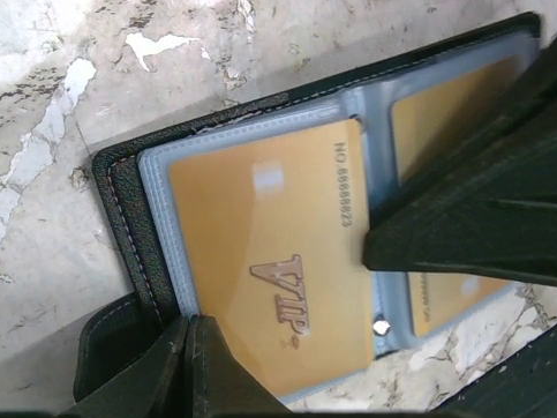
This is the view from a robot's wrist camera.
Give the lateral move that would center the gripper on the card holder seen at [153, 304]. Roughly is fine. Use a full sentence. -> Lining my fingers up with the card holder seen at [153, 304] takes a sideways move of 1 centimetre to the left.
Where does the tan credit card seen at [269, 193] sit, left or right, with respect to the gripper? Use a full sentence. -> The side of the gripper that the tan credit card seen at [269, 193] is on is the right.
If the end effector travels 4.7 centimetres straight along where it's pointed, does it stop short of the tan credit card seen at [269, 193]? -> No
